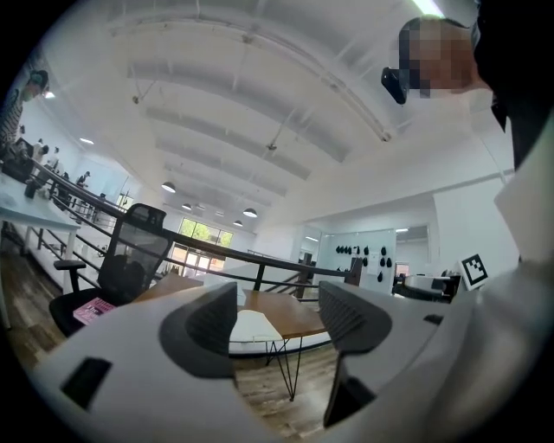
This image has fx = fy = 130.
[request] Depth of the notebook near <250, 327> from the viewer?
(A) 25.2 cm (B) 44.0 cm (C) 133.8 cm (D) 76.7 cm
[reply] B
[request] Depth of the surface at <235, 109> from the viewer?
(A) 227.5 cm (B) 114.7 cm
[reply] A
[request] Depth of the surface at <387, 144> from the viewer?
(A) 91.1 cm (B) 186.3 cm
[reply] B
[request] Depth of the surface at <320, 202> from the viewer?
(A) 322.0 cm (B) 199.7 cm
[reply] A
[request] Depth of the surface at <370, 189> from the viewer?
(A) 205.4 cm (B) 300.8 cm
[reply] A
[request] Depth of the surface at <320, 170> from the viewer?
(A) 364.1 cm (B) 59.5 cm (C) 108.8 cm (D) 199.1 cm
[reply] A
